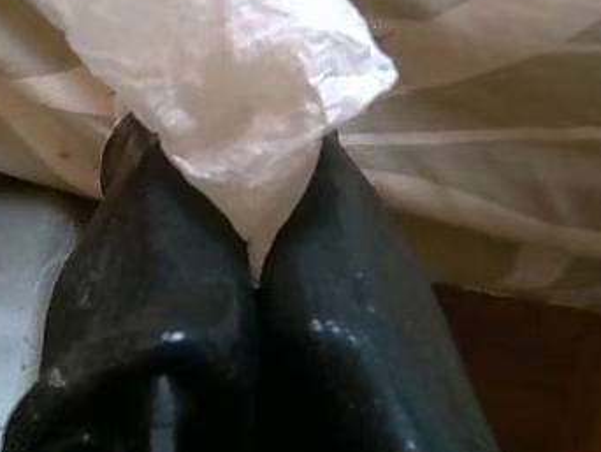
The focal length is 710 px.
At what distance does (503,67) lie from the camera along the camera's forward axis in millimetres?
182

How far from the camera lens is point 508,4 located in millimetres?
175

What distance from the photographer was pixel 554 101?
7.41 inches

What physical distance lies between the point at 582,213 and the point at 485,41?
6.6 centimetres

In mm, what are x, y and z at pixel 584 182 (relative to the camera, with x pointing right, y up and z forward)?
(77, 12, 207)

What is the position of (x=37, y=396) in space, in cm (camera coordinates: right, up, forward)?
(-2.5, -1.6, 6.6)

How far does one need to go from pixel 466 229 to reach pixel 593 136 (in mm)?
42

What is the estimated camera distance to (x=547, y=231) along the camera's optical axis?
221 millimetres

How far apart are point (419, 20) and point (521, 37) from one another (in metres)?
0.025

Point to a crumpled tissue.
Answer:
(197, 2)

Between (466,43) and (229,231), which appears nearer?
(229,231)

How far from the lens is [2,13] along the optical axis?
0.166 metres

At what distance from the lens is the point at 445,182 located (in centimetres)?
20.3

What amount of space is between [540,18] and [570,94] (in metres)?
0.022

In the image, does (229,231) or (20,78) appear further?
(20,78)

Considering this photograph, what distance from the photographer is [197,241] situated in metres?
0.060

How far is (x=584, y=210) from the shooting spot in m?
0.216
